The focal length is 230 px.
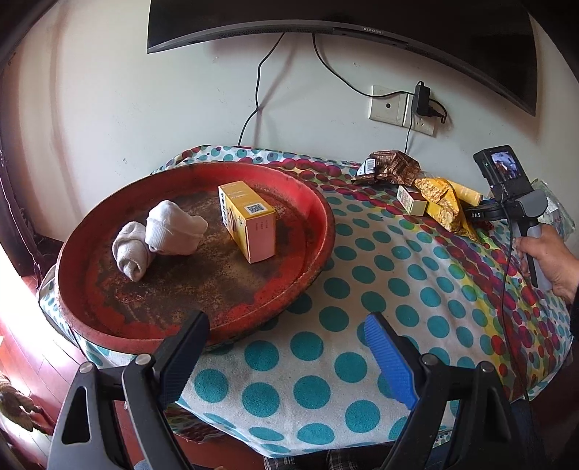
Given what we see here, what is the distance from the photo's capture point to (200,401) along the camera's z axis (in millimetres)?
111

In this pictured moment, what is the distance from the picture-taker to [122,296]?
0.167 metres

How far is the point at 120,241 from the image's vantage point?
179 mm

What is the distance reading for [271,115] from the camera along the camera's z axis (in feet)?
1.593

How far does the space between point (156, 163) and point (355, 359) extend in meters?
0.723

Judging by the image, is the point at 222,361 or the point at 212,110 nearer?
the point at 222,361

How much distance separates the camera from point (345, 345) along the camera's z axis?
15.1 cm

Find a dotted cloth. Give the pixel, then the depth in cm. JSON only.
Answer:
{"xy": [363, 289], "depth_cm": 19.9}

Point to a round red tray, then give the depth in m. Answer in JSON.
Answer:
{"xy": [319, 202], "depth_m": 0.252}

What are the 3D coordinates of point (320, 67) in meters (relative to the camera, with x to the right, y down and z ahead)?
(0.071, -0.381, 0.400)

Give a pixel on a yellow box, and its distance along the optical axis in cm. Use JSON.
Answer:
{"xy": [248, 220], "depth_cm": 19.0}

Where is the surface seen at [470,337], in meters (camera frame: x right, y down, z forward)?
(0.176, 0.094, 0.146)

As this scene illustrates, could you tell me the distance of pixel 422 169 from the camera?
0.495 metres

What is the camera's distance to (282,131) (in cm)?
50.6

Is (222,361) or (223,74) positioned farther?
(223,74)

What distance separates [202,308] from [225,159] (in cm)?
39.4

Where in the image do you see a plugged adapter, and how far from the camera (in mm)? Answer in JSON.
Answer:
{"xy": [421, 101], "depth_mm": 358}

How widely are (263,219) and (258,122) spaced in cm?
40.5

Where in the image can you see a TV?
(363, 20)

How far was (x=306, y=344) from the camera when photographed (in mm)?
152

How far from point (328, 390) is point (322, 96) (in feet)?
1.749
